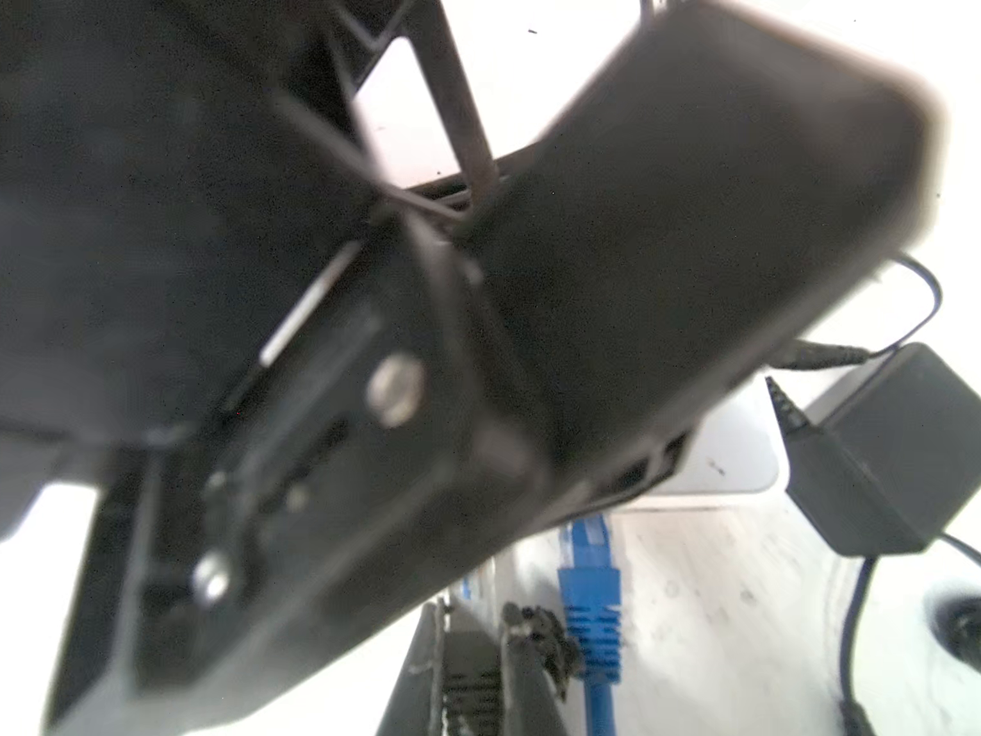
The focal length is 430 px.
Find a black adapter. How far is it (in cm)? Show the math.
Location: (898, 444)
Opposite edges: (876, 361), (924, 549)
Apparent size = sqrt((924 - 876)**2 + (549 - 361)**2) = 194 px
Actual size ~ 4.8 cm
Depth = focal length * actual size / apparent size = 430 * 4.8 / 194 = 10.6 cm
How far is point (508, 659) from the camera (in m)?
0.075
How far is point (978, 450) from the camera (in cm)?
11.3
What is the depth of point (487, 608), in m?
0.100
